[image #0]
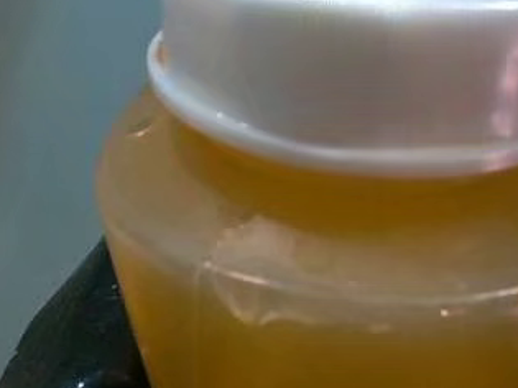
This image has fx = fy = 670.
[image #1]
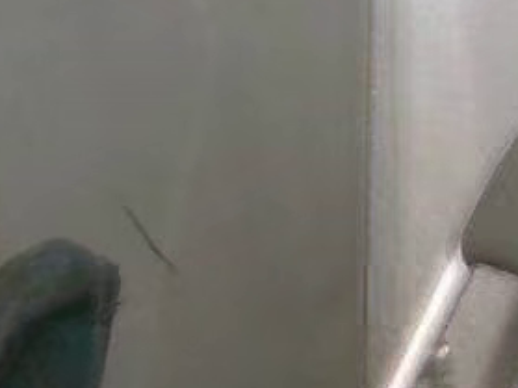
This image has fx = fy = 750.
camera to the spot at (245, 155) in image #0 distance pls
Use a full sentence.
From the lens, the spot at (245, 155) in image #0 is about 6.0cm away.
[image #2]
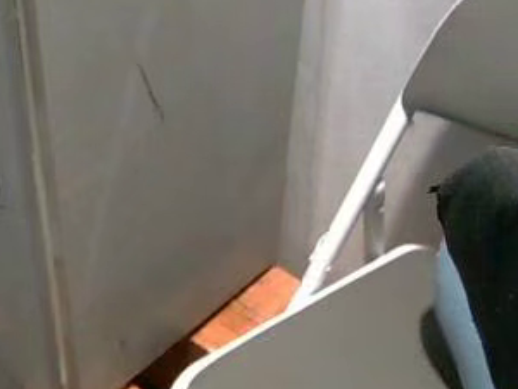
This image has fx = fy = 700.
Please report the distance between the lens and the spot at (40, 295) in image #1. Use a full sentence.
The image puts the spot at (40, 295) in image #1 at a depth of 8.0cm.
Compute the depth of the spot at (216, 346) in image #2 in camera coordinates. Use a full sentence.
The depth at the spot at (216, 346) in image #2 is 92.9cm.
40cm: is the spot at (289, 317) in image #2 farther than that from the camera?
yes
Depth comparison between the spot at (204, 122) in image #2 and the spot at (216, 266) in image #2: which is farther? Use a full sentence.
Ranking the spot at (204, 122) in image #2 and the spot at (216, 266) in image #2 by depth, the farther comes out as the spot at (216, 266) in image #2.
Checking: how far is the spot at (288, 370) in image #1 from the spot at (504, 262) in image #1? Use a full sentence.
The spot at (504, 262) in image #1 lies at a distance from the spot at (288, 370) in image #1 of about 32.6cm.
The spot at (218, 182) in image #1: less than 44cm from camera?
no
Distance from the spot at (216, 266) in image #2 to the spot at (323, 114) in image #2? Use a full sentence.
From the spot at (323, 114) in image #2 to the spot at (216, 266) in image #2 it is 24.1cm.
